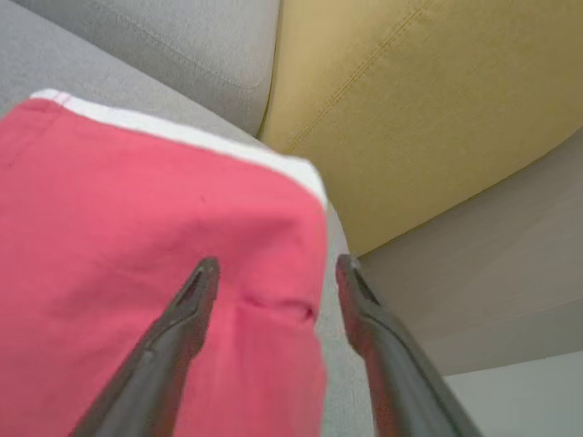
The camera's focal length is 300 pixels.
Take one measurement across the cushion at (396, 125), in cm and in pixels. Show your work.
Physical span ≈ 40.5 cm
Endpoints: (263, 125), (582, 125)
Span in pixels = 582 − 263 = 319 px
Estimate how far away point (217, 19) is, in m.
0.43
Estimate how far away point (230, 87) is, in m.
0.41
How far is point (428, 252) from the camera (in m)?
0.50
